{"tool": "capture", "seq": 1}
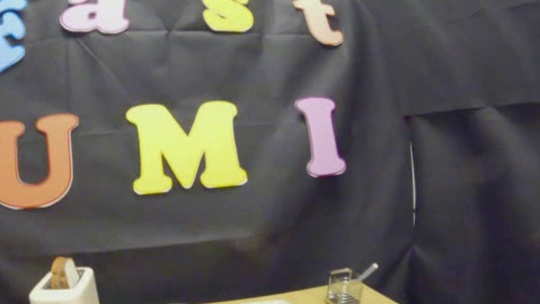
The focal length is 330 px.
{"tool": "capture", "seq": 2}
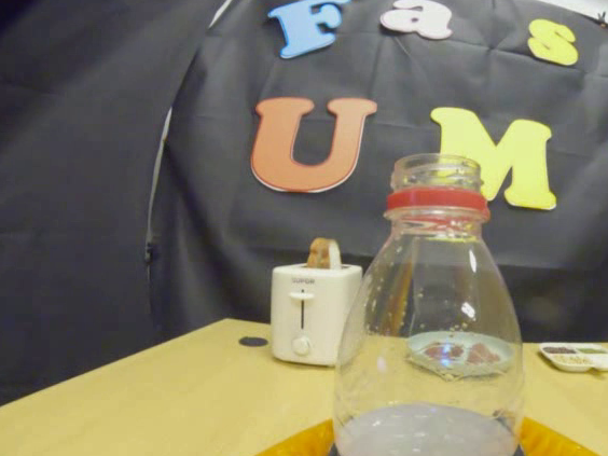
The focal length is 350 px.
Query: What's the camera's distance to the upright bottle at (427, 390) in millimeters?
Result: 77
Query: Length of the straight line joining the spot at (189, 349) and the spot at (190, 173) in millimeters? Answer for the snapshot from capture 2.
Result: 531
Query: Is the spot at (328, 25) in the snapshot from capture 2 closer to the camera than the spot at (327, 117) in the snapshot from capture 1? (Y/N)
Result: Y
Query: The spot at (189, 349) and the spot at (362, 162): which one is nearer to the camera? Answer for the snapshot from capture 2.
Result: spot at (189, 349)
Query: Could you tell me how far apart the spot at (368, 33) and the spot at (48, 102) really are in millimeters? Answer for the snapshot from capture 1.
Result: 1386
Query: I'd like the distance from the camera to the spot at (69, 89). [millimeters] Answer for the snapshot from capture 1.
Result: 866
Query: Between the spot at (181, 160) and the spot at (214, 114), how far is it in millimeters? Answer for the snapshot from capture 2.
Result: 167
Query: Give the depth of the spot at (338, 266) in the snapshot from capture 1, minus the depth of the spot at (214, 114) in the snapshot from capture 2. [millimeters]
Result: 225
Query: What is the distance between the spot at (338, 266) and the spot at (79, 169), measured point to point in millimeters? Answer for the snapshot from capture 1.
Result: 967
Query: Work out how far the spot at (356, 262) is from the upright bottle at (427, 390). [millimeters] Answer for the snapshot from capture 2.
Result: 729
